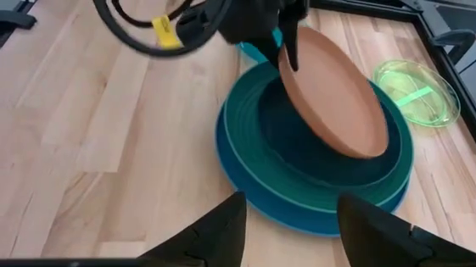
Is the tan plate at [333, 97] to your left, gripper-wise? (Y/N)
N
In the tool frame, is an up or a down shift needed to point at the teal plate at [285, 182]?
down
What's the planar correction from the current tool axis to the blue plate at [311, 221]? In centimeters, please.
3.5 cm to the right, then 11.8 cm down
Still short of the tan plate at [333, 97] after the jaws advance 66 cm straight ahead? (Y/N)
N
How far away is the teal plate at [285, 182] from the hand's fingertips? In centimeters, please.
18.9 cm
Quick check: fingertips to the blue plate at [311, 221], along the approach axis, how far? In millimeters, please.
158 mm
